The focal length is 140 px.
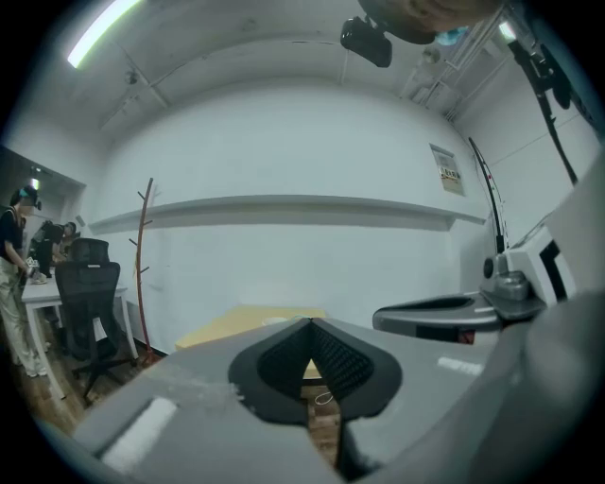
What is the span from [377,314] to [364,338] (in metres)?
0.08

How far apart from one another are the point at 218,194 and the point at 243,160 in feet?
1.00

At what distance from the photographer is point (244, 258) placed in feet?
3.16

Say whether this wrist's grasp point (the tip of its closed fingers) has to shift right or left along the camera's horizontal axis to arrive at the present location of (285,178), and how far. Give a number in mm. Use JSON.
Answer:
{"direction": "left", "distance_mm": 139}

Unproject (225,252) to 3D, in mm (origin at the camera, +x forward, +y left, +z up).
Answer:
(964, 581, -72)

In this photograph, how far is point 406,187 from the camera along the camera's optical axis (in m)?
0.92

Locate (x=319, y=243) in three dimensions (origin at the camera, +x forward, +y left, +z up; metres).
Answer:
(0.993, -0.106, -0.003)

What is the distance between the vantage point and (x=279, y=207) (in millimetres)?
1015

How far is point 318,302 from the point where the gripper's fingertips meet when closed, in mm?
916

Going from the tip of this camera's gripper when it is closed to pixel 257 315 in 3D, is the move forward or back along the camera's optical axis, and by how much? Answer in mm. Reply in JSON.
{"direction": "forward", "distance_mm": 627}

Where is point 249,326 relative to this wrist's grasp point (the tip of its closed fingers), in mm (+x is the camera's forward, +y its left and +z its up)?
(469, 265, -332)

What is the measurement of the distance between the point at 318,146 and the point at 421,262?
1.25 metres

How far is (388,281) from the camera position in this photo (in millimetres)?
981

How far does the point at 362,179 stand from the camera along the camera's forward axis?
2.969ft

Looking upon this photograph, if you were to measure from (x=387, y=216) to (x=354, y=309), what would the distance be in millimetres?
757

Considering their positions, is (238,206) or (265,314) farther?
(238,206)

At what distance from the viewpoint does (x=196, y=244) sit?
0.96 metres

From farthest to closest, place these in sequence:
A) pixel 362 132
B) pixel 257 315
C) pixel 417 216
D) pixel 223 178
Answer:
pixel 417 216
pixel 362 132
pixel 223 178
pixel 257 315

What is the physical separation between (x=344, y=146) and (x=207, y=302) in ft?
5.15

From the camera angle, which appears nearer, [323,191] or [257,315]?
[257,315]

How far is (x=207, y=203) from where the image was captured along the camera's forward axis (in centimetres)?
93.8

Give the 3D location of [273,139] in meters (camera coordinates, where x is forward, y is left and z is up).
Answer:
(0.932, 0.237, 0.789)

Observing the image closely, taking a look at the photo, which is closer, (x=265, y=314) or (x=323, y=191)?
(x=265, y=314)

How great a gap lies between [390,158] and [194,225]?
1.67 m

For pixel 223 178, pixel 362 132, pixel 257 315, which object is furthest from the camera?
pixel 362 132

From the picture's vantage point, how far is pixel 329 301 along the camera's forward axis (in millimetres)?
951

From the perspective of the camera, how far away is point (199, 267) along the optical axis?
94.4cm
